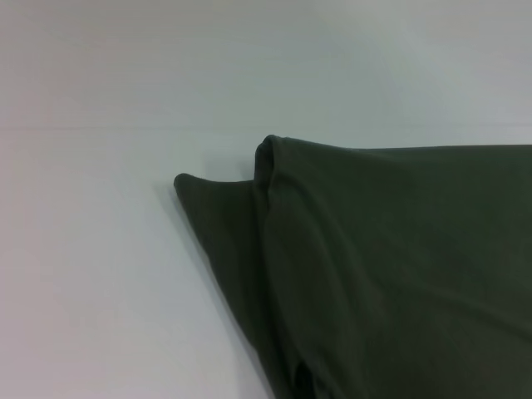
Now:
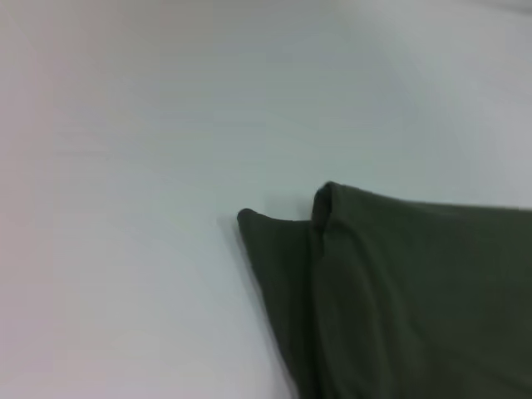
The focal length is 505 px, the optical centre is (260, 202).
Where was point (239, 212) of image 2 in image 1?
[176, 178]
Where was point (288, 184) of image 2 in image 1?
[227, 144]
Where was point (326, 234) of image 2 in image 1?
[271, 190]
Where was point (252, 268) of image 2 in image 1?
[195, 235]
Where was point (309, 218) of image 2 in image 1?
[252, 177]
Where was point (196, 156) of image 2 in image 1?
[123, 126]
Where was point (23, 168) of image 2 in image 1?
out of view
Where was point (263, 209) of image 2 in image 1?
[202, 173]
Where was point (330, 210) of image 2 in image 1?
[272, 165]
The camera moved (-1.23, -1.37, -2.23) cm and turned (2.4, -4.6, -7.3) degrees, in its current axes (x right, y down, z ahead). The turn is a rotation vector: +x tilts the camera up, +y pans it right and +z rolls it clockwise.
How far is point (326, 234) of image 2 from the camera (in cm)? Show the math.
Match in image 1: (271, 190)
Lens distortion: small
Corrected for the turn = (271, 190) rotated by (-2.4, 4.6, 7.3) degrees = (312, 215)
Parallax in y = 215 - 234 = -19 px
Pixels from centre = 215 - 202 = 13 px
Depth = (focal length · move down - pixels from centre · move ahead) / parallax = (505 · (-1.37) - 13 · (-2.23)) / (-19) = (-691.85 - (-28.99)) / (-19) = -662.86 / (-19) = 34.9 cm
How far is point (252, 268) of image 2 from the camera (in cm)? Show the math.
Match in image 1: (195, 235)
Lens distortion: small
Corrected for the turn = (195, 235) rotated by (-2.4, 4.6, 7.3) degrees = (231, 250)
Parallax in x = 231 - 252 = -21 px
Pixels from centre = 231 - 260 = -29 px
Depth = (focal length · move right - pixels from centre · move ahead) / parallax = (505 · (-1.23) - (-29) · (-2.23)) / (-21) = (-621.15 - 64.67) / (-21) = -685.82 / (-21) = 32.7 cm
